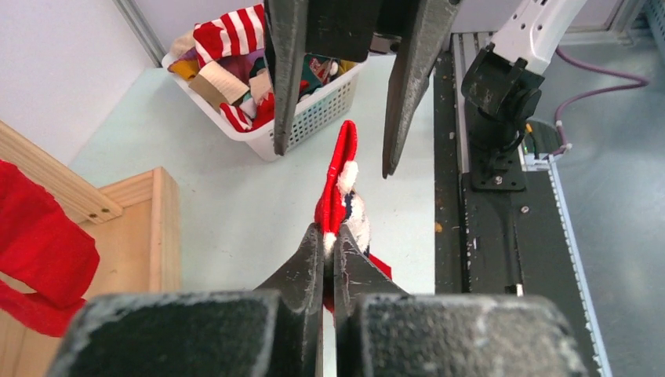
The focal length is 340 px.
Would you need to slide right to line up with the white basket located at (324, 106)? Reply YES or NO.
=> NO
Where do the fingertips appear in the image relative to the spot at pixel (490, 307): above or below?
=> above
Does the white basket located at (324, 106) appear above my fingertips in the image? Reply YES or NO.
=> YES
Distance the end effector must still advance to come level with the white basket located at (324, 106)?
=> 37.5 centimetres
